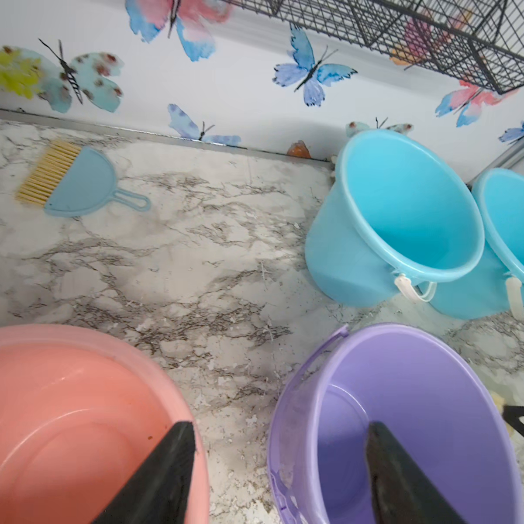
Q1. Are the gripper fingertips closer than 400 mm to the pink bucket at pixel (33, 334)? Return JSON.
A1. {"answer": true}

